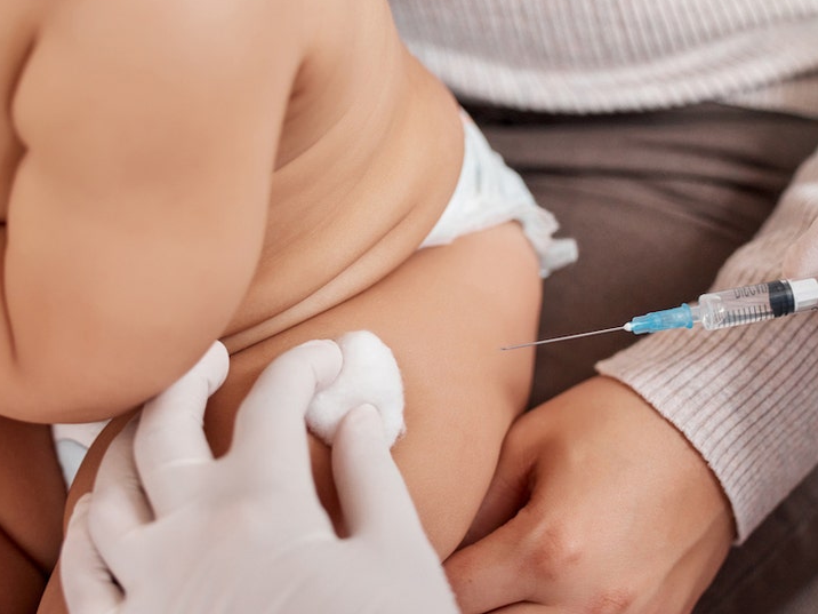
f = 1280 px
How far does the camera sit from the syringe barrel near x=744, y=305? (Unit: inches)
14.3
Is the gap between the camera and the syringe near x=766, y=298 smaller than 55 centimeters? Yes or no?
Yes.
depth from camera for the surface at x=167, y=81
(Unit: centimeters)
26.5
